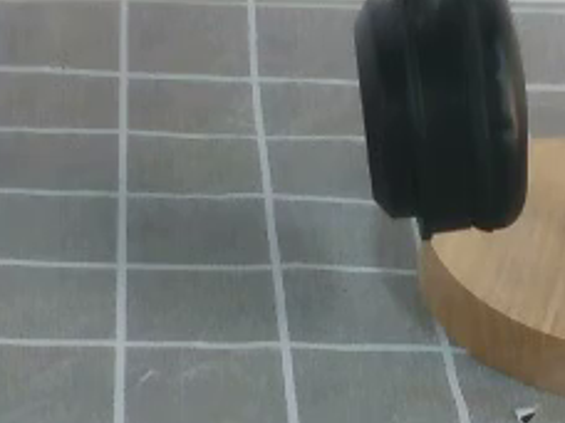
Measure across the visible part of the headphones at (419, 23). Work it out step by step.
Physical size ≈ 3.9 cm
Edge pixels: (355, 31), (510, 14)
Apparent size = sqrt((510 - 355)^2 + (31 - 14)^2) = 156 px
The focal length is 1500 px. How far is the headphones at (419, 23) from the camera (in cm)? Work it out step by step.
Distance = focal length * physical size / apparent size = 1500 * 3.9 / 156 = 37.5 cm
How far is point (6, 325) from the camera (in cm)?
43.8
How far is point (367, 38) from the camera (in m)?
0.379
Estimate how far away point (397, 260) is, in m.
0.478
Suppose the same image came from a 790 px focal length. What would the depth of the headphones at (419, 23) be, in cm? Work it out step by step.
Distance = focal length * physical size / apparent size = 790 * 3.9 / 156 = 19.8 cm
